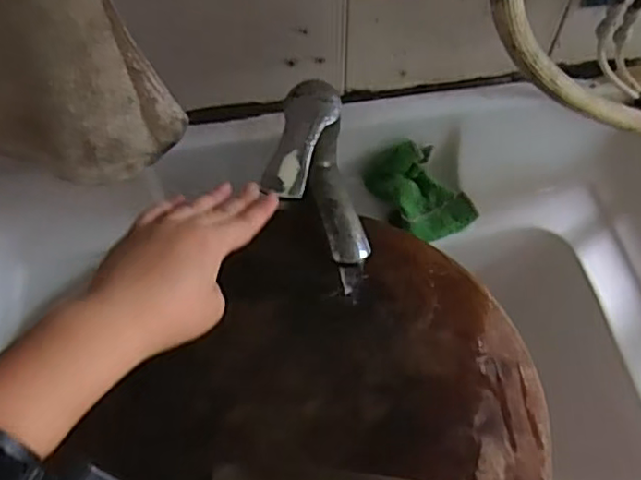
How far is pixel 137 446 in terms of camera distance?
466 mm

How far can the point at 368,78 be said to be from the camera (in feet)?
1.99

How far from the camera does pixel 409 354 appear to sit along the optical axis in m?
0.51

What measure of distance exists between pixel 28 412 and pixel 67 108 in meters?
0.24

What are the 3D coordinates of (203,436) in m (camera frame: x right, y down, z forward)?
(-0.087, 0.146, 0.473)

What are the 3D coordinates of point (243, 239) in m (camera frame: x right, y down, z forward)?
(-0.049, 0.000, 0.406)

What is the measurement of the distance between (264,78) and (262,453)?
0.33 m

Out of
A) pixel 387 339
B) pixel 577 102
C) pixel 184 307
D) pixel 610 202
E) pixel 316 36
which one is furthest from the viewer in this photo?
pixel 610 202

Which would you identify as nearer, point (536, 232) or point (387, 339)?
point (387, 339)

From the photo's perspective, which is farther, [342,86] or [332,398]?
[342,86]

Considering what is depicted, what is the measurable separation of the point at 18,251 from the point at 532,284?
511mm

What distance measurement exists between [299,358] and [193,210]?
16.3 centimetres

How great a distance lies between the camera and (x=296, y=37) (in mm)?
567

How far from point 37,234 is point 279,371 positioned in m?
0.30

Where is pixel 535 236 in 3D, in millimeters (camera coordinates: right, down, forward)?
(219, -3, 646)

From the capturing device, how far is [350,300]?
1.778ft

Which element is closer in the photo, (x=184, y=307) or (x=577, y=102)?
(x=184, y=307)

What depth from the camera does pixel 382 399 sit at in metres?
0.49

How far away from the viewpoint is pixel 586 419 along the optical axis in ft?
1.88

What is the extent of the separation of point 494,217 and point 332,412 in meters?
0.30

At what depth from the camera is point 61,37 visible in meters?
0.40

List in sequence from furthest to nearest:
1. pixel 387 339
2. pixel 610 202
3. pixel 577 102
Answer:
1. pixel 610 202
2. pixel 387 339
3. pixel 577 102

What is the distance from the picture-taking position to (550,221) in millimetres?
646
